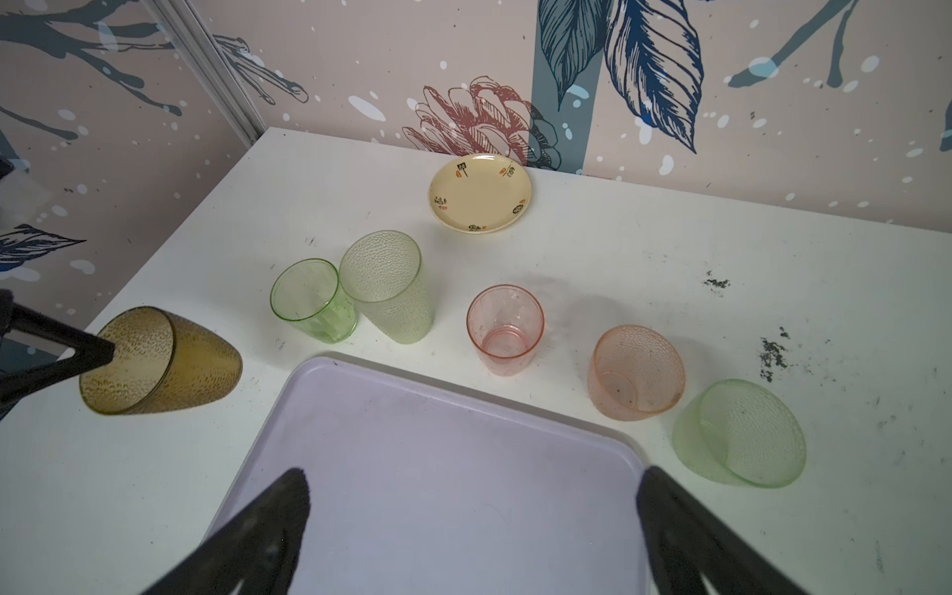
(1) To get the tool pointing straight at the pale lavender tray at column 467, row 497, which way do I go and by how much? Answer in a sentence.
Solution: To center the pale lavender tray at column 467, row 497 on the tool axis, the gripper moves 0.7 cm to the left and 21.1 cm down.
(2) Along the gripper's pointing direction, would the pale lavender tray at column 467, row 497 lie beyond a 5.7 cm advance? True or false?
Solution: True
